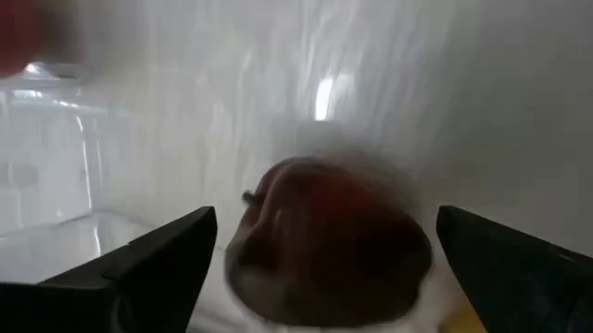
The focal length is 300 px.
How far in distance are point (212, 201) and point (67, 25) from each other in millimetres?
130

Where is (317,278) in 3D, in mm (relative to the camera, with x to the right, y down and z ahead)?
(5, 32, 88)

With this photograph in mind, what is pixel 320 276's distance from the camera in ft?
0.29

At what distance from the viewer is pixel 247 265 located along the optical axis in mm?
91

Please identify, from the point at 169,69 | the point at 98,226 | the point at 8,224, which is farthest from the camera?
the point at 8,224

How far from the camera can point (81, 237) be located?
198mm

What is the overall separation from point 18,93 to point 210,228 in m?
0.19

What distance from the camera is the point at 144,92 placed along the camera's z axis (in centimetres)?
16.3

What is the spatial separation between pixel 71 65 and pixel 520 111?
23.0cm

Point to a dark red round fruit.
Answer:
(333, 249)

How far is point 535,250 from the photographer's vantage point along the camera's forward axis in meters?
0.07

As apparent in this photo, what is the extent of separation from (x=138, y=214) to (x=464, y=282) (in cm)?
17.5

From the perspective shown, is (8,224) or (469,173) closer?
(469,173)

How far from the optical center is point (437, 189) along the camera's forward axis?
13.1cm

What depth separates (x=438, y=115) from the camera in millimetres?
125

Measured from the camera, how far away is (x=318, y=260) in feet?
0.29

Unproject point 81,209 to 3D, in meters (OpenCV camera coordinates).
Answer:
(-0.144, 0.027, 0.196)

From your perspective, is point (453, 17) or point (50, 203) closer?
point (453, 17)
